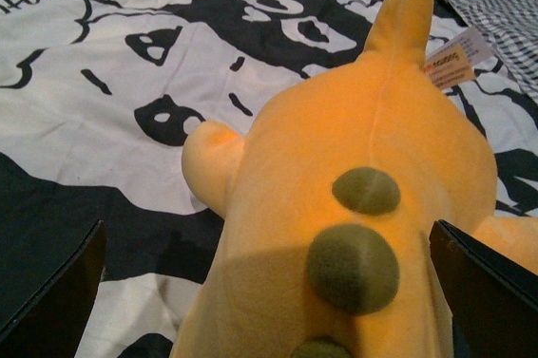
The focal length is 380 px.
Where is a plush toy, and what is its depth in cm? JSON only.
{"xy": [357, 203], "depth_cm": 10.5}
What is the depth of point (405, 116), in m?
0.15
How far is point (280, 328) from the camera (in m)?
0.09
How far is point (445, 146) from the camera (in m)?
0.15
